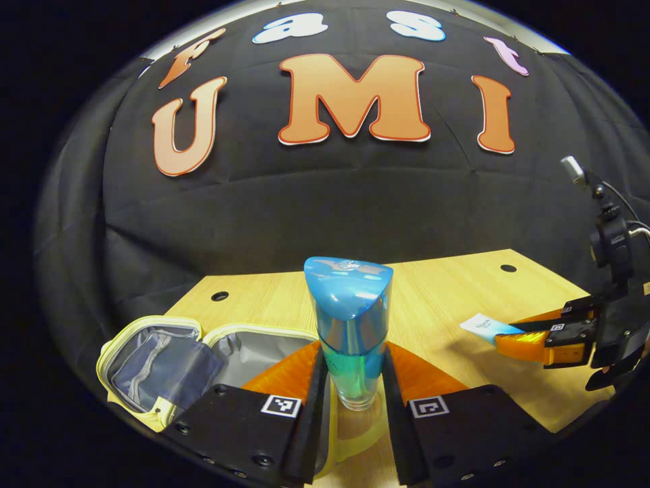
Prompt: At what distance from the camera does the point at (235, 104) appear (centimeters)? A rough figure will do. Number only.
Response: 44

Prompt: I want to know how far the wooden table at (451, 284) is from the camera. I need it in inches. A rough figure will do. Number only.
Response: 20

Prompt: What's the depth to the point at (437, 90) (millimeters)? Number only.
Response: 396

